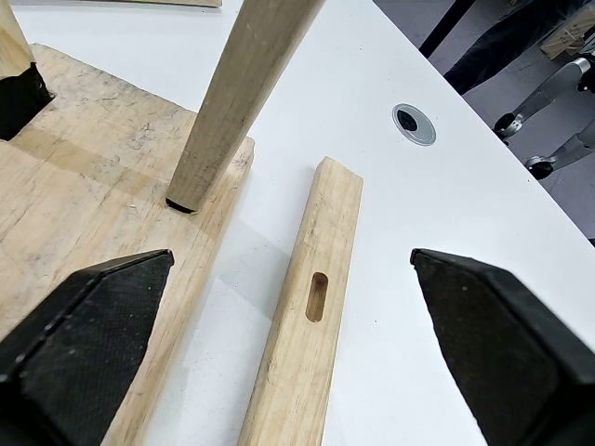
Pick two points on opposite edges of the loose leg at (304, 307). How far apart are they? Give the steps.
Actual size ≈ 3.7 cm
Opposite edges: (279, 300), (340, 317)
Size in the image = √((340 − 279)² + (317 − 300)²) = 63 px
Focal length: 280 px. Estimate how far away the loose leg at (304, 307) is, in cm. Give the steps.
Depth = focal length × actual size / size in the image = 280 × 3.7 / 63 = 16.4 cm
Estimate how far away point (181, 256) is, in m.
0.142
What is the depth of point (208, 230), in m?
0.153
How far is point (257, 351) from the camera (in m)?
0.161
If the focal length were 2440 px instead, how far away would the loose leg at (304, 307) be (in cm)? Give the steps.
Depth = focal length × actual size / size in the image = 2440 × 3.7 / 63 = 143.3 cm
